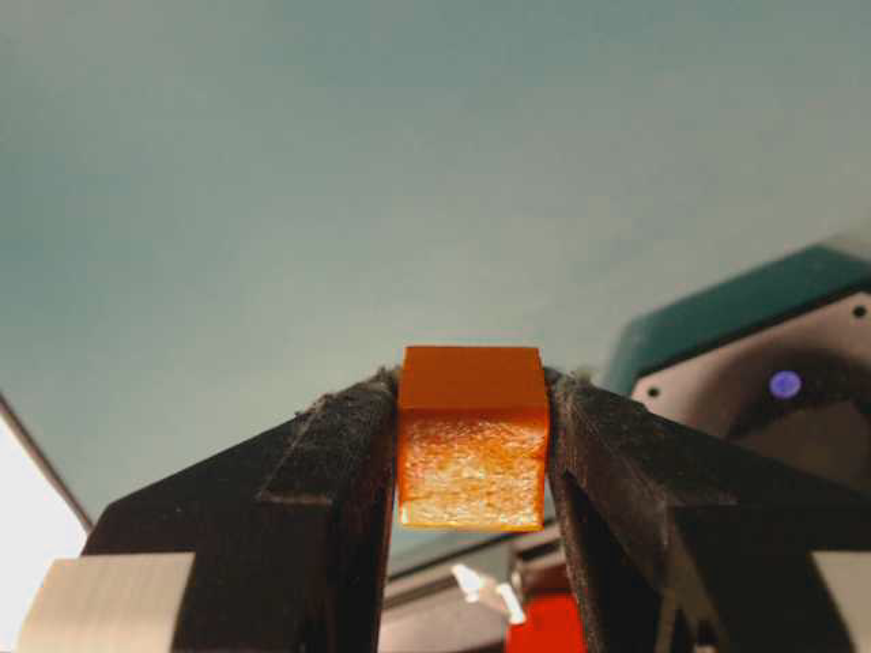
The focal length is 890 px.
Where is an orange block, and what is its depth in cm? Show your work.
Location: (474, 456)
Opposite edges: (471, 531), (475, 347)
Size in the image = sqrt((475 - 471)^2 + (531 - 347)^2) = 184 px
Actual size: about 2.9 cm
Depth = focal length * actual size / size in the image = 890 * 2.9 / 184 = 14.0 cm
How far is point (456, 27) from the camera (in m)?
0.327
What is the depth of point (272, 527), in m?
0.083
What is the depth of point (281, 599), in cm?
7.7
